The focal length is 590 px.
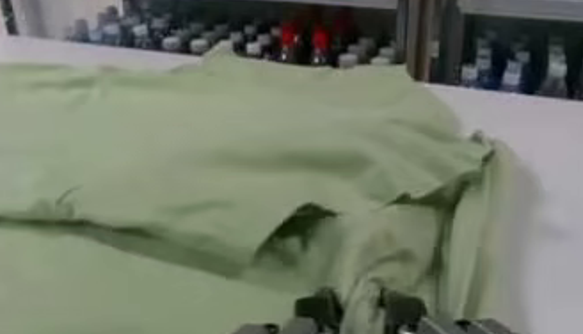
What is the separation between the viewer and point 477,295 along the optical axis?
252 mm

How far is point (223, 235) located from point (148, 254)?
1.48 inches

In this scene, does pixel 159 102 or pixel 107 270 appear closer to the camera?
pixel 107 270

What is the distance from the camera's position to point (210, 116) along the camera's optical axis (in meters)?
0.403

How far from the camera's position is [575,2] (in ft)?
3.231

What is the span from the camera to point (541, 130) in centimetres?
37.4

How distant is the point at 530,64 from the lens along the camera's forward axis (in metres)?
1.183

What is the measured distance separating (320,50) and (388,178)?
972 mm

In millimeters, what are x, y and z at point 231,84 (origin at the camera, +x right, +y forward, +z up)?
(-44, 455, 62)

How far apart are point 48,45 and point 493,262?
0.492m

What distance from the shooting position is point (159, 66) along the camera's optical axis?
536mm

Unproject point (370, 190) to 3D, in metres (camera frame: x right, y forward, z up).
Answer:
(0.042, 0.307, -0.013)

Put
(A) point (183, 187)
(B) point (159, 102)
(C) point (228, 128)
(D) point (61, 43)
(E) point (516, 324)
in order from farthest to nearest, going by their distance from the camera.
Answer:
1. (D) point (61, 43)
2. (B) point (159, 102)
3. (C) point (228, 128)
4. (A) point (183, 187)
5. (E) point (516, 324)

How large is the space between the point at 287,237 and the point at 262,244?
0.012m

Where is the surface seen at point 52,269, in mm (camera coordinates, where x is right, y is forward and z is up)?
(-108, 277, -47)

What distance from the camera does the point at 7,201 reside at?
32.1cm

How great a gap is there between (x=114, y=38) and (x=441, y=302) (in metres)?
1.318

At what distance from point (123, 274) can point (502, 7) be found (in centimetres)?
95.6

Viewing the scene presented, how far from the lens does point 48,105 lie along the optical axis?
0.431m

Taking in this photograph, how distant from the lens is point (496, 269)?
0.834ft

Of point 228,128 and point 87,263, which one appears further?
point 228,128

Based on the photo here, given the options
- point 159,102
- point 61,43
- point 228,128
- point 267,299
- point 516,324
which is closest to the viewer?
point 516,324

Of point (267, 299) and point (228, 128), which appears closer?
point (267, 299)
